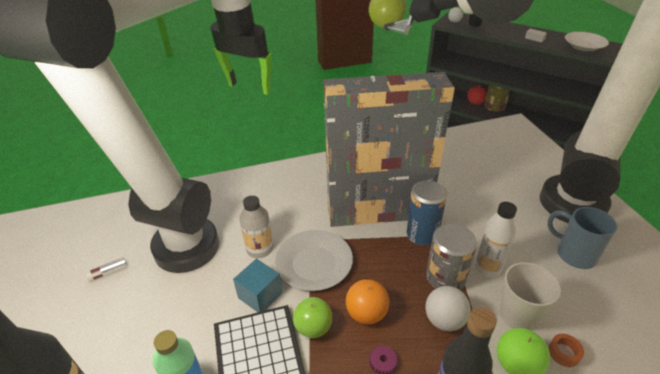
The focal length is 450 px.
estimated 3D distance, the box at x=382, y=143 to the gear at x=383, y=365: 0.375 m.
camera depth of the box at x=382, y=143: 0.813 m.
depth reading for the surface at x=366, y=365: 0.714 m.
